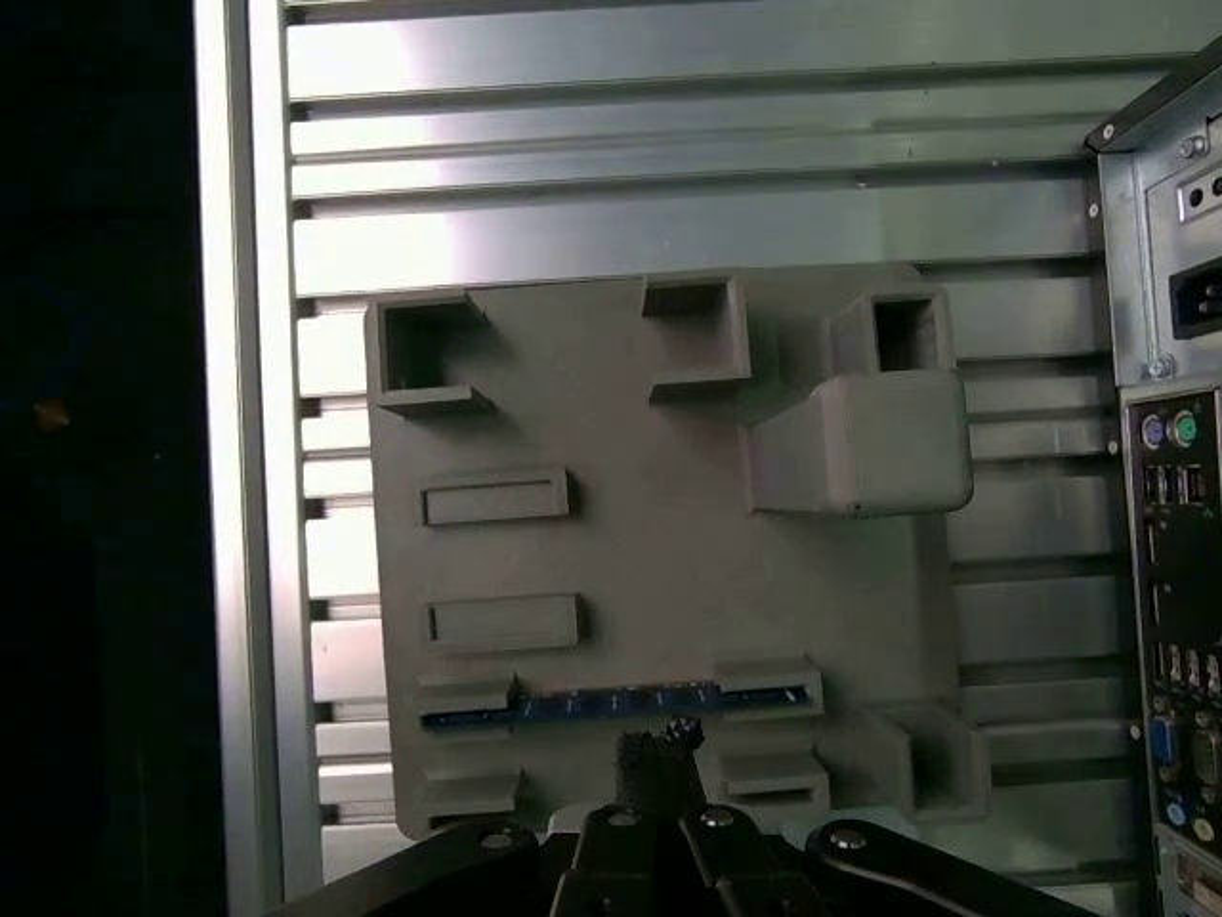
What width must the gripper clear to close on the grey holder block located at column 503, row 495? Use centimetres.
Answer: 2 cm.
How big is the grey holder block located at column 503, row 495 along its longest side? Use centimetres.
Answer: 6 cm.
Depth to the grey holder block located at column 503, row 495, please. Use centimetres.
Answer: 28 cm.
